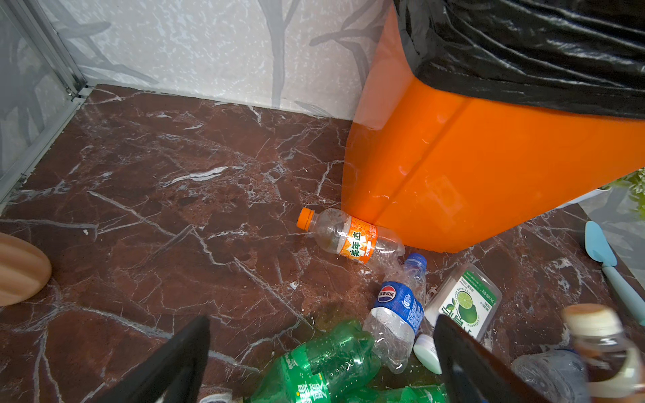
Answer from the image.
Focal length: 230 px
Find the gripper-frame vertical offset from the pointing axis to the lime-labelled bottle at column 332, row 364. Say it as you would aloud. sixteen centimetres down
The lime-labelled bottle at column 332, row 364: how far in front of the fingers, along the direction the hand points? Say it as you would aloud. eight centimetres
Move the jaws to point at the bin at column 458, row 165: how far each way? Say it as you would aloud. fourteen centimetres to the right; one centimetre up
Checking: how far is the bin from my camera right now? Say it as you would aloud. twenty-three centimetres
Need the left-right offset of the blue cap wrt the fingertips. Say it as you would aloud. fifteen centimetres to the right
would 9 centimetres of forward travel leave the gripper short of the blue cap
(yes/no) yes
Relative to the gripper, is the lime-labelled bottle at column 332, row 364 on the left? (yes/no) no
